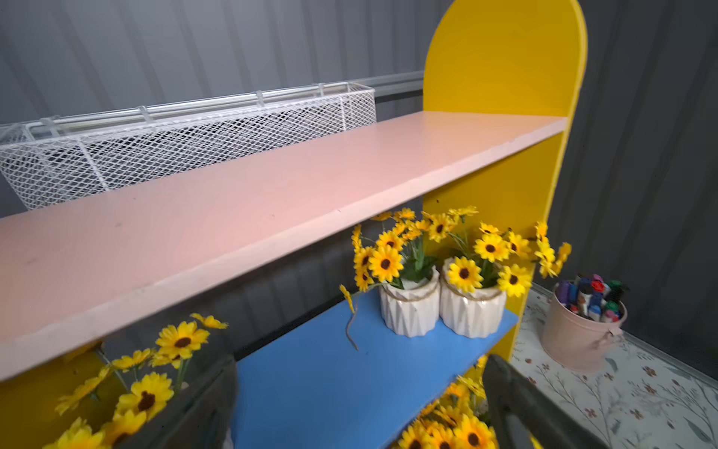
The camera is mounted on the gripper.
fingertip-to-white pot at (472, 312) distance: 29.4 cm
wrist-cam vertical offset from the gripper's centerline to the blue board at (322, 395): Down by 23.6 cm
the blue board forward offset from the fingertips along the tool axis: 13.0 cm
